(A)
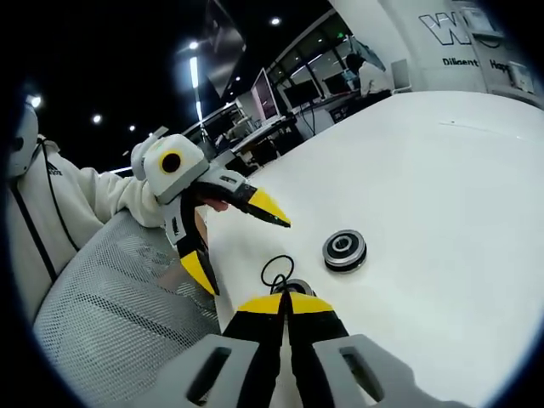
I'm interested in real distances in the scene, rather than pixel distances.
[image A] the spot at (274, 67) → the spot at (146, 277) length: 445.6 centimeters.
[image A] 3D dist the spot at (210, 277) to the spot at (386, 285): 15.5 centimeters.
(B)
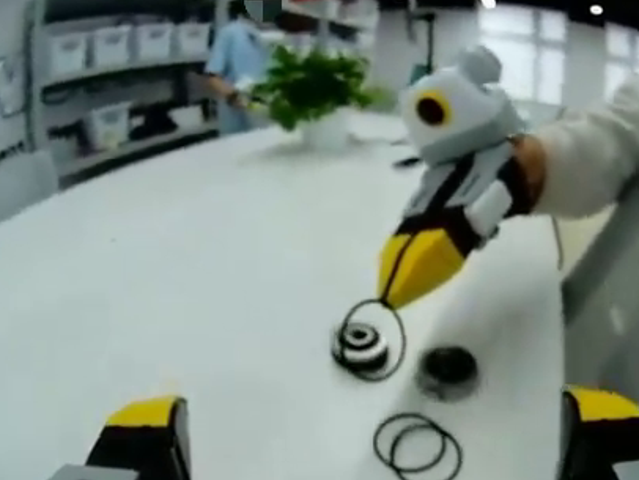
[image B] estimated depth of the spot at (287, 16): 287.6 centimeters.
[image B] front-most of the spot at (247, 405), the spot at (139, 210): The spot at (247, 405).
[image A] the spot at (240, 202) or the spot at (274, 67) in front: The spot at (240, 202).
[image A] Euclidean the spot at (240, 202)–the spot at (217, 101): 454.7 centimeters.
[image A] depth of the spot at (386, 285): 12.0 centimeters.
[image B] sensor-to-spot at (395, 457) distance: 16.2 centimeters.
